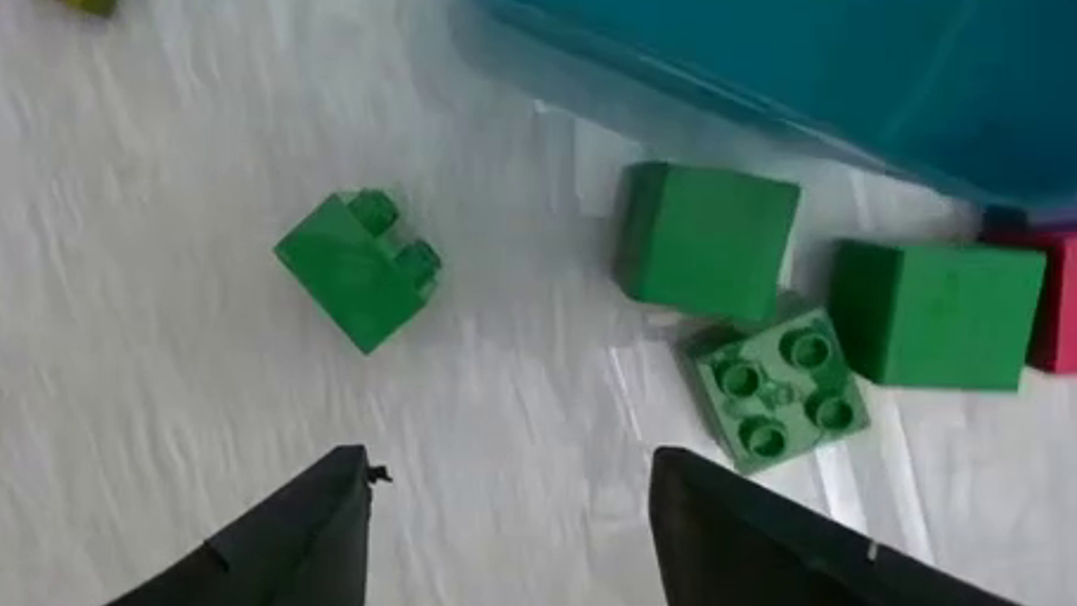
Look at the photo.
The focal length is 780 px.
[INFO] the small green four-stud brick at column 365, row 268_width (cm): 3.2
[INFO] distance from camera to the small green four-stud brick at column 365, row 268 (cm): 17.2
